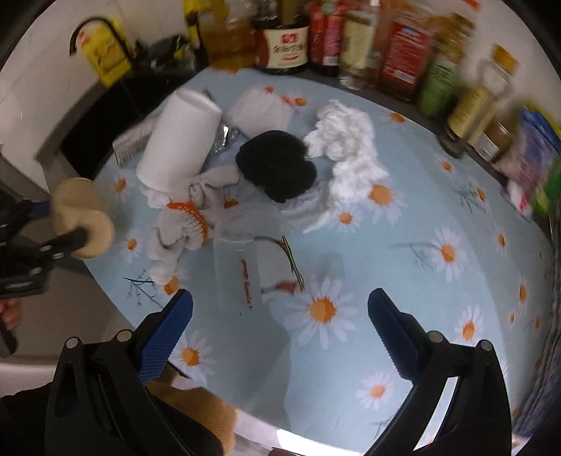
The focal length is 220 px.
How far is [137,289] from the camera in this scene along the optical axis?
19.3cm

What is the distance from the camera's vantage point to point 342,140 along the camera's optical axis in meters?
0.200

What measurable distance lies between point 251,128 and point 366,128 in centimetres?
13.0

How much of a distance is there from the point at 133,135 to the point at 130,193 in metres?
0.078

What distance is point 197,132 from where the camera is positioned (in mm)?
167

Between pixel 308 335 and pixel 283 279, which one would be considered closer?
pixel 283 279

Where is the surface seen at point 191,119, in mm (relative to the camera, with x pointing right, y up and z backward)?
(-74, 96, -154)

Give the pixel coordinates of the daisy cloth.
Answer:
[421,210]

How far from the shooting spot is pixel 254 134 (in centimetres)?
23.0

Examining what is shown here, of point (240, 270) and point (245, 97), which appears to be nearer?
point (240, 270)

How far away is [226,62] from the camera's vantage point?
1.028 feet

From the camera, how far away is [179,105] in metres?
0.145

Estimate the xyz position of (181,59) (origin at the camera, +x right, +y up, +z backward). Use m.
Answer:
(-0.249, 0.443, -0.376)

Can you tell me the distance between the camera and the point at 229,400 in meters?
0.153

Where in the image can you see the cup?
(82, 218)

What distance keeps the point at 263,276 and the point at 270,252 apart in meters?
0.017

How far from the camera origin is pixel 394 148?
23.5 cm

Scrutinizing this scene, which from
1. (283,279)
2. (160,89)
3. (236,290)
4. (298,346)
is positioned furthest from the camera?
(160,89)

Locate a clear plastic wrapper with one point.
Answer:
[242,260]

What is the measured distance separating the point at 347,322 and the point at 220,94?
0.367 meters
